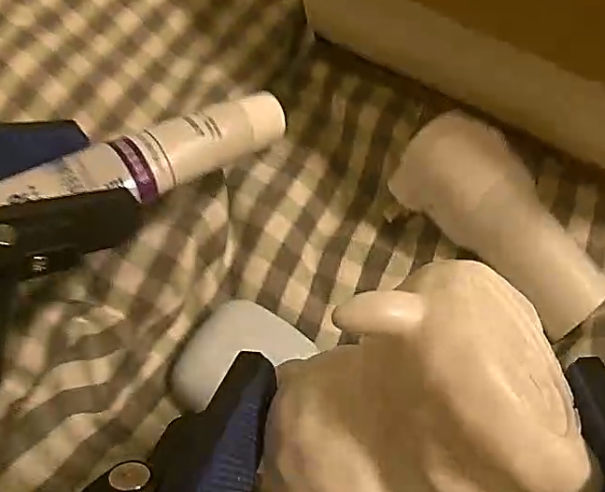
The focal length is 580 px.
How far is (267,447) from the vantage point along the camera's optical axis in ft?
0.351

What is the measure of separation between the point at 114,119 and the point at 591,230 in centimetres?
21.0

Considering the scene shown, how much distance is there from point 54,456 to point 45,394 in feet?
0.075

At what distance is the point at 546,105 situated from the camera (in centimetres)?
20.9

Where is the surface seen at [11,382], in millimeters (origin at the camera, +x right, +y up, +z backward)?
(-106, -49, -184)

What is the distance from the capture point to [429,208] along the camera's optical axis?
0.742 feet

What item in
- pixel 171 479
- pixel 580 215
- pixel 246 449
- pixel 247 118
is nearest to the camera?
pixel 171 479

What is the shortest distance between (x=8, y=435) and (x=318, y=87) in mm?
217

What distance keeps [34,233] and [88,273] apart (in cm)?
8.7

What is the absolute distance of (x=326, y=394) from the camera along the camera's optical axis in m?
0.102

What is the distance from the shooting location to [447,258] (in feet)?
0.750

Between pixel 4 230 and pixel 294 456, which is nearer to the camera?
pixel 294 456

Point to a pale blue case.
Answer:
(233, 350)

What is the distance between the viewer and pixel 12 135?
15.6 centimetres

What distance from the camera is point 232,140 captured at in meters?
0.192

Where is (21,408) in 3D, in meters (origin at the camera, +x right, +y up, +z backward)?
(-0.099, -0.056, -0.177)

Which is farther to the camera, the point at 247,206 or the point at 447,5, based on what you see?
the point at 247,206

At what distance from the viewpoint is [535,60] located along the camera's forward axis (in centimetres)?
19.4
